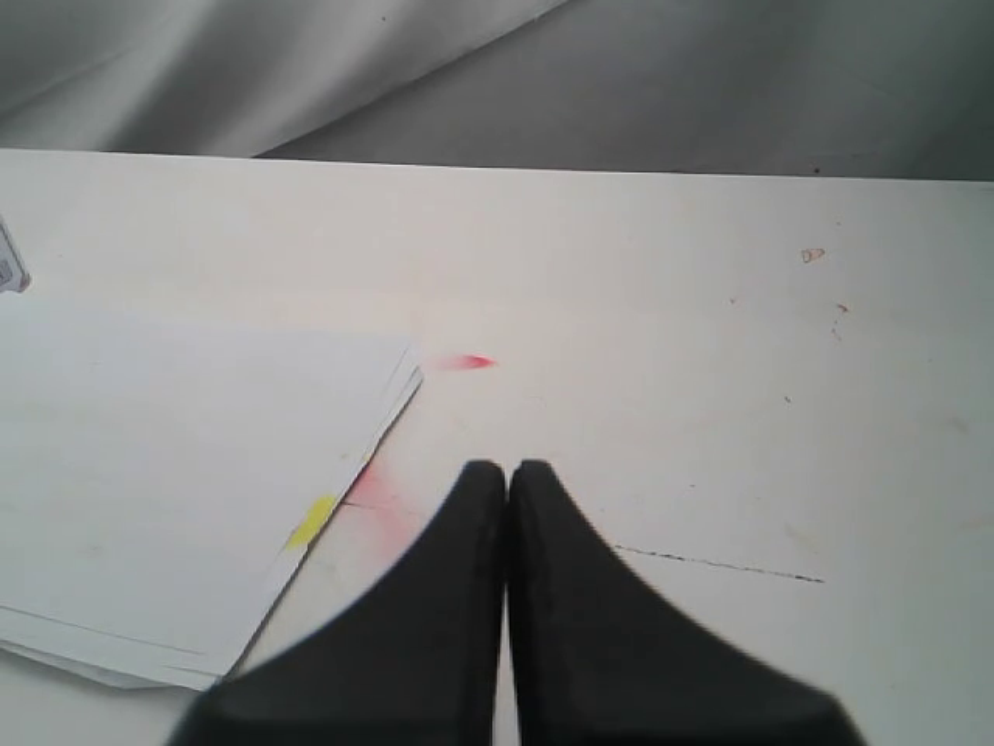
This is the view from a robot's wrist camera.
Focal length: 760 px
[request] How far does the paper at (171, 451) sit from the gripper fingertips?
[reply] 323 millimetres
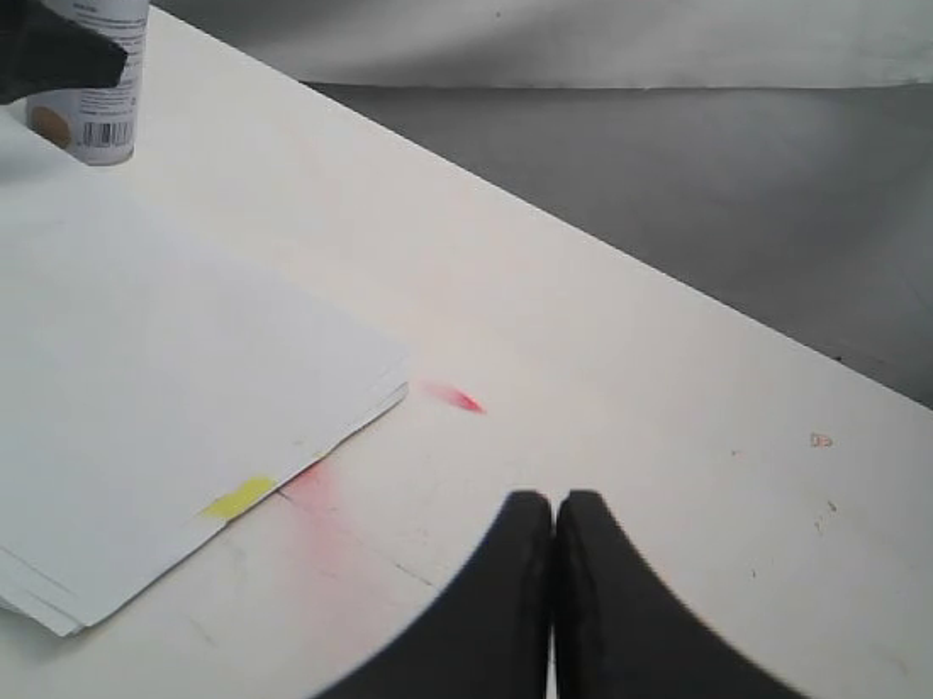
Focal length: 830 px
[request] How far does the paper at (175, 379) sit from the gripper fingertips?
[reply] 310 millimetres
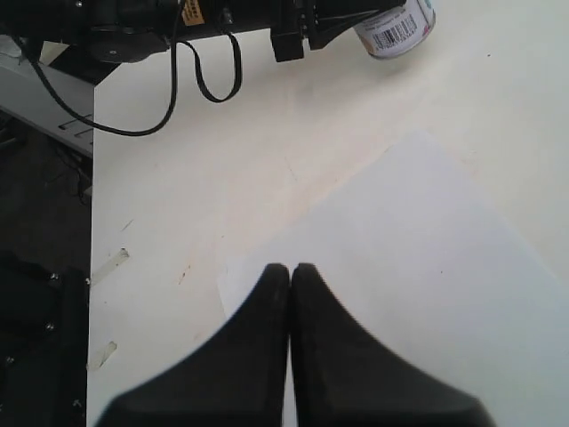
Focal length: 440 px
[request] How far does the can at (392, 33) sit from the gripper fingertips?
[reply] 265 millimetres
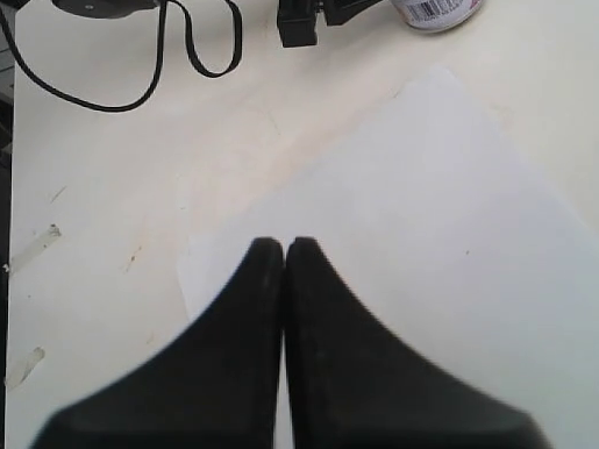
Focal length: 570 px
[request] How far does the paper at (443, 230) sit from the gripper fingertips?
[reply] 209 millimetres
